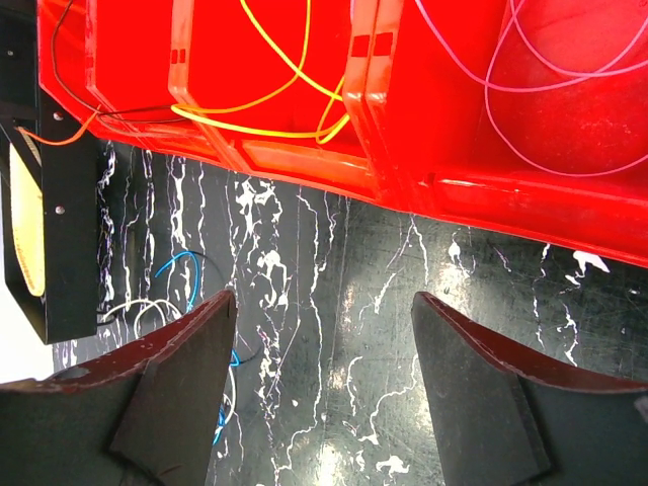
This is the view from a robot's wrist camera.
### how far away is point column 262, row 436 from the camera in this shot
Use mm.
308 mm

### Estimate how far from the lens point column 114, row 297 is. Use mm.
473 mm

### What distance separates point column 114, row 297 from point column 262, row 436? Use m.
0.278 m

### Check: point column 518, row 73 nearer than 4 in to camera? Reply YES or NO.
NO

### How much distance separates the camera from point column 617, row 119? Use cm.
14.7 cm

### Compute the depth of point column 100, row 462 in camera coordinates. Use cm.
6.4 cm

